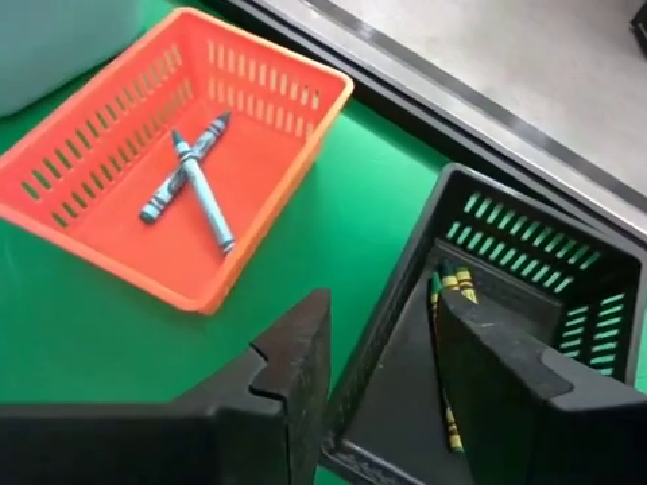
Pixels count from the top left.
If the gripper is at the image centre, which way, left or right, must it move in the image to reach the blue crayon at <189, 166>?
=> left
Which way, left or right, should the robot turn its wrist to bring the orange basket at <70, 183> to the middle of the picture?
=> left
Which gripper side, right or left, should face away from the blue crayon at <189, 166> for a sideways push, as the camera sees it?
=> right
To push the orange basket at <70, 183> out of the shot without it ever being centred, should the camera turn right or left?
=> right
